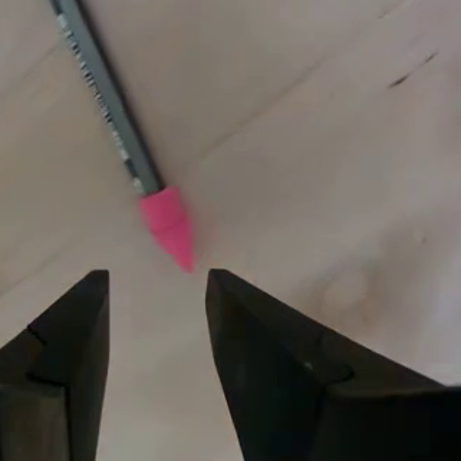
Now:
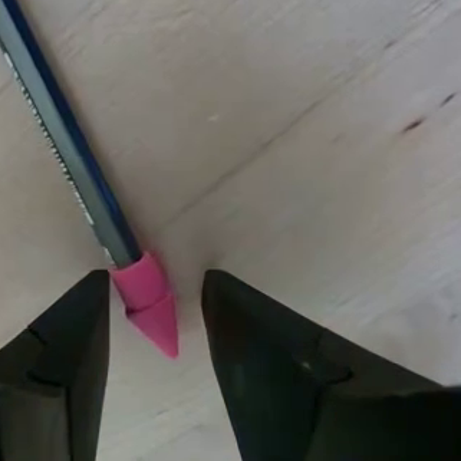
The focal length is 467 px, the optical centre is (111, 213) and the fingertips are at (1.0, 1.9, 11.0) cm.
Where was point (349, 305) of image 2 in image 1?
[337, 233]
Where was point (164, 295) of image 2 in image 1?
[182, 220]
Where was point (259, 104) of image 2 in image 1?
[268, 65]
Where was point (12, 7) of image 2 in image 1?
out of view
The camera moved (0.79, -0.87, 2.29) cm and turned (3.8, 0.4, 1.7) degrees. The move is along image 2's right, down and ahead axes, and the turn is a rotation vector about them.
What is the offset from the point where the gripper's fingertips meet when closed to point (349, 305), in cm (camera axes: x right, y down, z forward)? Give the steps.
Match in image 1: (337, 233)
Lens distortion: small
With the camera's turn undone = (337, 233) rotated by (-3.8, -0.4, -1.7) degrees = (335, 257)
Parallax in y = 257 - 305 = -48 px
Pixels from centre = 257 - 213 = 44 px
Depth = (focal length * move down - pixels from centre * move ahead) / parallax = (467 * (-0.87) - 44 * 2.29) / (-48) = (-406.29 - 100.76) / (-48) = -507.05 / (-48) = 10.6 cm
Right of the camera = (x - centre x) * depth / focal length = (349 - 111) * 10.6 / 467 = 5.4 cm
Down from the camera = (y - centre y) * depth / focal length = (305 - 213) * 10.6 / 467 = 2.1 cm
From the fingertips = (right, down, depth) - fingertips = (5.4, 2.1, 10.6) - (1.0, 1.9, 11.0) = (4.4, 0.2, -0.4) cm
Between the fingers? maybe
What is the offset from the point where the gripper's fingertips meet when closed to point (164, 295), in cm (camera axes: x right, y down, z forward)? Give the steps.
Match in image 1: (182, 220)
Lens distortion: small
With the camera's turn undone = (182, 220) rotated by (-3.8, -0.4, -1.7) degrees = (180, 249)
Parallax in y = 249 - 295 = -46 px
Pixels from centre = 249 - 213 = 36 px
Depth = (focal length * move down - pixels from centre * move ahead) / parallax = (467 * (-0.87) - 36 * 2.29) / (-46) = (-406.29 - 82.44) / (-46) = -488.73 / (-46) = 10.6 cm
Right of the camera = (x - centre x) * depth / focal length = (164 - 111) * 10.6 / 467 = 1.2 cm
Down from the camera = (y - centre y) * depth / focal length = (295 - 213) * 10.6 / 467 = 1.9 cm
From the fingertips = (right, down, depth) - fingertips = (1.2, 1.9, 10.6) - (1.0, 1.9, 11.0) = (0.2, 0.0, -0.4) cm
Between the fingers? yes
